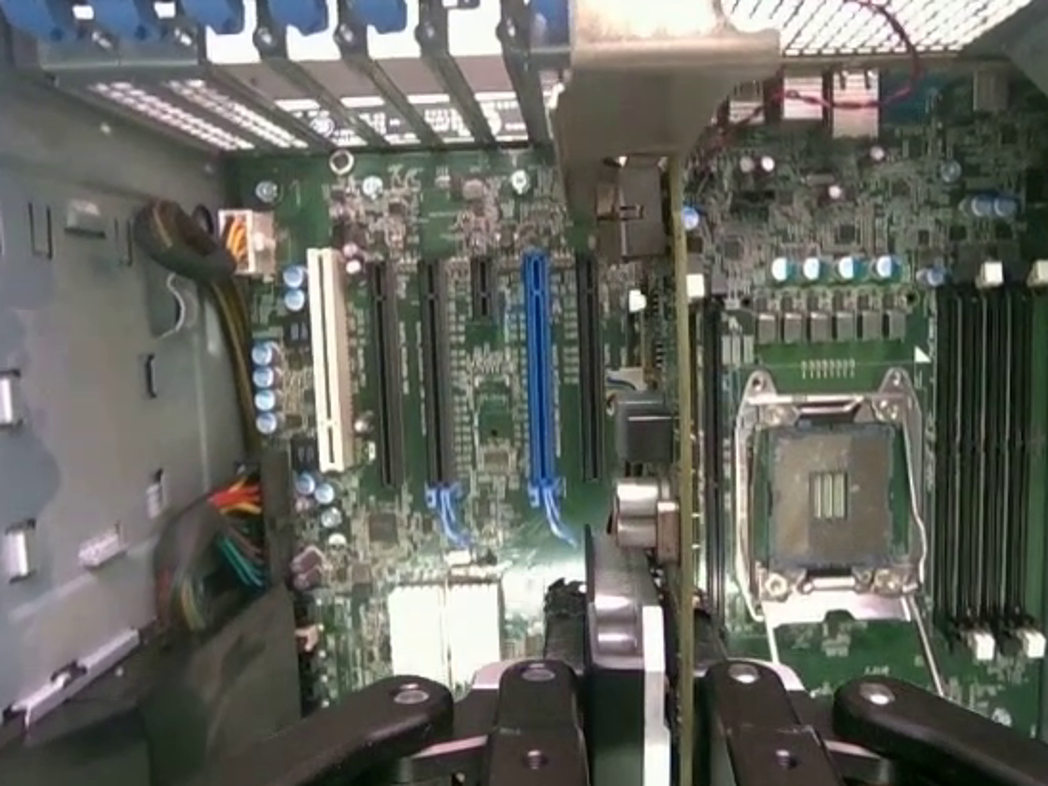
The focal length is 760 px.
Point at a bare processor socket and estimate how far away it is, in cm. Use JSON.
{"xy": [827, 496], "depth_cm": 30.5}
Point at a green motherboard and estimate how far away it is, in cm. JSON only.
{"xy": [838, 238], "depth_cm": 29.8}
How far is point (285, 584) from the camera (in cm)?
29.7
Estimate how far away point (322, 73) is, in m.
0.204
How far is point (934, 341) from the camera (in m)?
0.302
